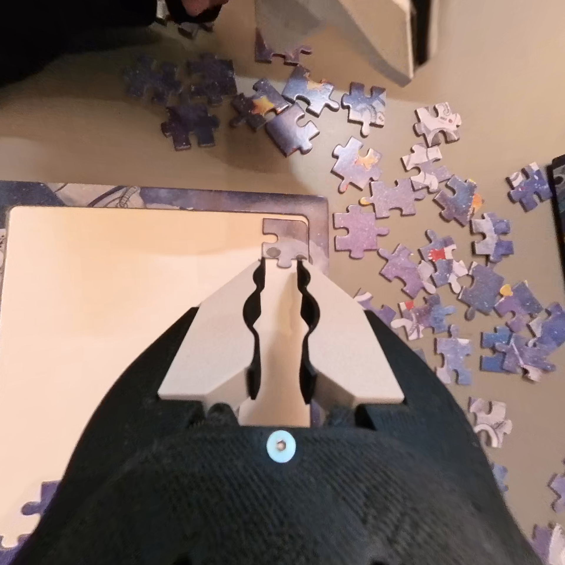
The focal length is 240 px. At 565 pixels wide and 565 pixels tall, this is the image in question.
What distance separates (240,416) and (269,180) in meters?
0.16

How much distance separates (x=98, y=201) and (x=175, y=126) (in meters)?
0.07

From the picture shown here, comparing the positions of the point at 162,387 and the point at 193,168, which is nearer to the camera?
the point at 162,387

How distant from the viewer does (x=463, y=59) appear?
188mm

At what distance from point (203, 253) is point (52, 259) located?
3.56 inches

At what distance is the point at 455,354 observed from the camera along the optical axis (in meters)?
0.17

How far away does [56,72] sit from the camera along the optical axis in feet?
0.51

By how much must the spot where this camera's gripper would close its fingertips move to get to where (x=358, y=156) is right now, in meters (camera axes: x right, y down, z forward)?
(0.055, -0.078, 0.020)

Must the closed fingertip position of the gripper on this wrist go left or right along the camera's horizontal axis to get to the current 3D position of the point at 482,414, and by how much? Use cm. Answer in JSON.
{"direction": "right", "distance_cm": 14.2}

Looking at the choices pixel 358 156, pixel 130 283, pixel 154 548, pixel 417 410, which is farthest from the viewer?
pixel 358 156

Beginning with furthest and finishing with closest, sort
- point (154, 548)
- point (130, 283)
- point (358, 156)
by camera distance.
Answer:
1. point (358, 156)
2. point (130, 283)
3. point (154, 548)

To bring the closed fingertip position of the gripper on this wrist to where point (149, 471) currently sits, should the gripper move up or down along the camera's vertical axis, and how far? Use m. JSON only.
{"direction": "down", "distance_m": 0.051}

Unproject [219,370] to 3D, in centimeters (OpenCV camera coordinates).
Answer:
(-1.8, 2.6, 7.0)

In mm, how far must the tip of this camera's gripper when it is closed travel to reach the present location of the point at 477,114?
196

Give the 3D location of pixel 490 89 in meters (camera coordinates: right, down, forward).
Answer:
(0.166, -0.154, 0.189)

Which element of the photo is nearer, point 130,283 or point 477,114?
point 130,283

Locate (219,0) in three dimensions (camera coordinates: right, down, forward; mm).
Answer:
(-33, -148, 124)

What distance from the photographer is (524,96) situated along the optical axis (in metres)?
0.19

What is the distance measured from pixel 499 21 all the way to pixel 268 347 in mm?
319

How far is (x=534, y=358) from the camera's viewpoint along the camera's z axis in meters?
0.17

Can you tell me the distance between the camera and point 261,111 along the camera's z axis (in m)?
0.17

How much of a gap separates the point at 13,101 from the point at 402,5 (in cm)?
22.4

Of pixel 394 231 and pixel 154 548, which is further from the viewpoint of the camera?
pixel 394 231

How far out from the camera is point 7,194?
14.6 centimetres

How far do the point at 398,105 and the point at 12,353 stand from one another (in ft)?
1.00

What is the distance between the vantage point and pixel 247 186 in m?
0.16

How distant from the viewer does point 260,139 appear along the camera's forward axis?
16.6 cm
